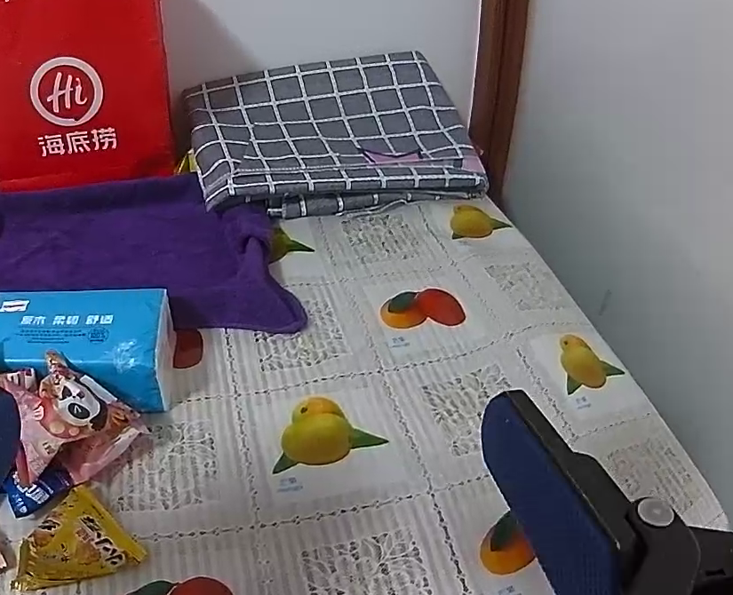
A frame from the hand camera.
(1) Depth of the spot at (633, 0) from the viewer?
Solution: 503 millimeters
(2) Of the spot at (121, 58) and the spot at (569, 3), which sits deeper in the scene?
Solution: the spot at (569, 3)
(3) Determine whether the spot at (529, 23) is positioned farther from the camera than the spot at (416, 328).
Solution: yes
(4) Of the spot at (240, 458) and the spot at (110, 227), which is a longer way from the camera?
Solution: the spot at (110, 227)
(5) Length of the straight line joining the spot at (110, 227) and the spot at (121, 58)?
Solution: 192 millimeters
